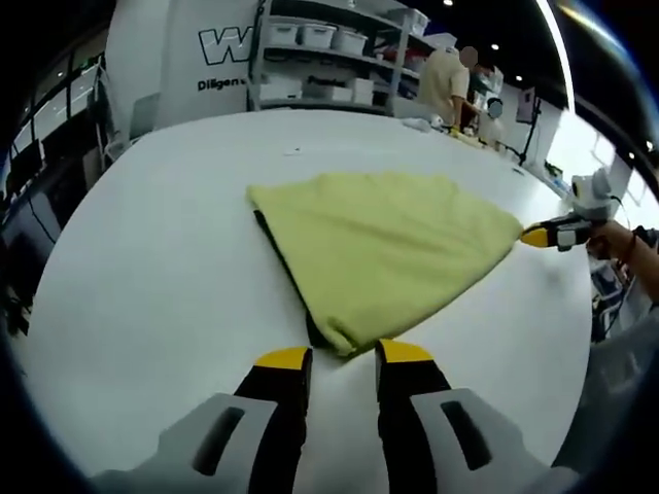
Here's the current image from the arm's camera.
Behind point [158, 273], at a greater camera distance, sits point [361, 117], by 70.1 cm.
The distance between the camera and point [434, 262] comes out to 19.6 cm.
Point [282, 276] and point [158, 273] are 11.6 cm apart.
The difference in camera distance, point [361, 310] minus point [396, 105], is -95.5 cm.
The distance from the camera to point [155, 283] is 13.6 cm.
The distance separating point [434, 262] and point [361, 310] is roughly 9.8 cm.
